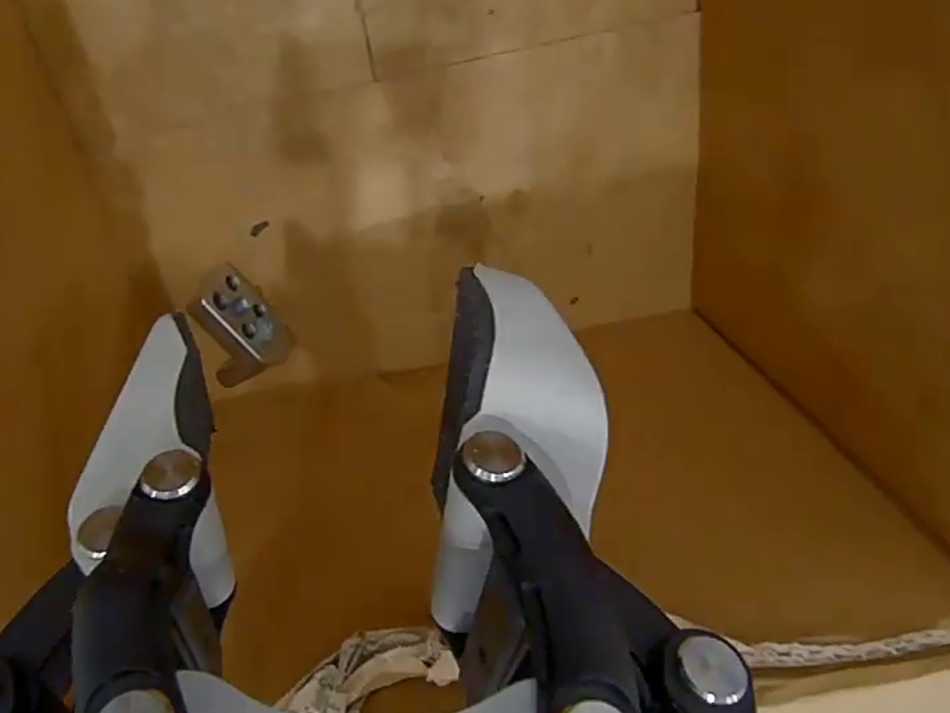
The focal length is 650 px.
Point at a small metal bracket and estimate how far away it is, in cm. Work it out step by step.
Pixel: (247, 319)
Edges: (207, 278), (262, 372)
Span in the image = √((262 - 207)² + (372 - 278)²) = 109 px
Real span ≈ 4.4 cm
Distance = focal length × real span / span in the image = 650 × 4.4 / 109 = 26.2 cm
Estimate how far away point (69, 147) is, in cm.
21.8
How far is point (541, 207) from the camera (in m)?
0.243
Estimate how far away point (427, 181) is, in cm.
23.6
